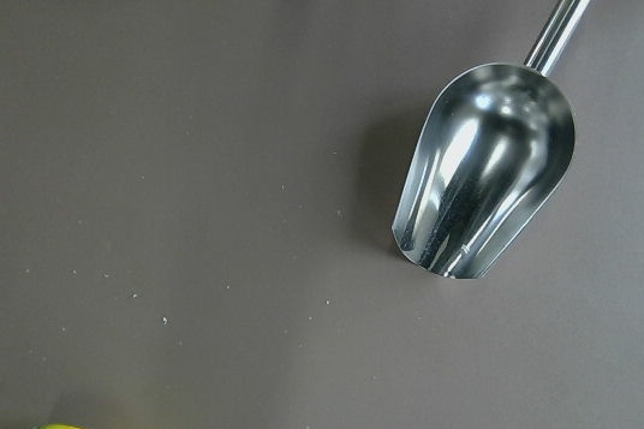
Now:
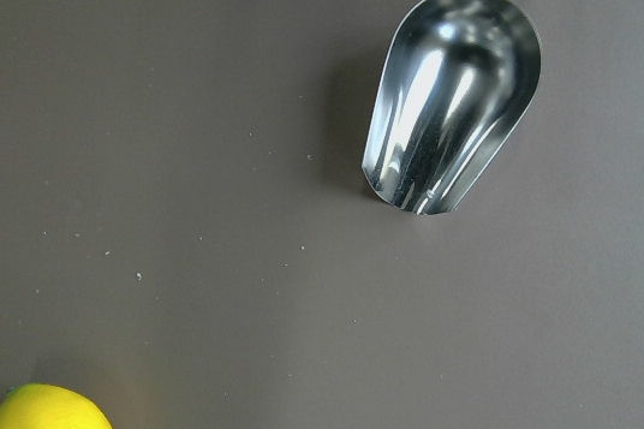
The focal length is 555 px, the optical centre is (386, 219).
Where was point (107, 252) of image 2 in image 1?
[135, 295]
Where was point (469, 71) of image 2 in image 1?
[503, 141]
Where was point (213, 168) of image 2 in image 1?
[244, 218]
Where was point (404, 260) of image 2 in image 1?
[427, 319]
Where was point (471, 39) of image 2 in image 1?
[507, 110]
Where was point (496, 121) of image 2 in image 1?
[528, 191]
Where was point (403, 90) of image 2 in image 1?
[437, 155]
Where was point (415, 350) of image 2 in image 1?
[432, 410]
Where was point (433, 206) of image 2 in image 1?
[460, 270]
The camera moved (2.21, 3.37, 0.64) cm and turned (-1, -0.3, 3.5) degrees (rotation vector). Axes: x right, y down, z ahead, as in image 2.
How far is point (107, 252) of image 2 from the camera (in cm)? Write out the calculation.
Same point in image 1: (135, 295)
Lens distortion: small
With the camera's turn undone = (135, 295) rotated by (1, 0.3, -3.5) degrees = (144, 300)
Parallax in y = 300 − 252 = 48 px
Pixels from centre = 300 − 219 = 81 px
Depth = (focal length × move down − pixels from centre × move ahead) / parallax = (555 × 3.37 − 81 × 0.64) / 48 = (1870.35 − 51.84) / 48 = 1818.51 / 48 = 37.9 cm
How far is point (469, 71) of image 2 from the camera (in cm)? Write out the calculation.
Same point in image 1: (503, 141)
Lens distortion: small
With the camera's turn undone = (503, 141) rotated by (1, 0.3, -3.5) degrees = (501, 124)
Parallax in y = 124 − 71 = 53 px
Pixels from centre = 124 − 219 = -95 px
Depth = (focal length × move down − pixels from centre × move ahead) / parallax = (555 × 3.37 − (-95) × 0.64) / 53 = (1870.35 − (-60.8)) / 53 = 1931.15 / 53 = 36.4 cm
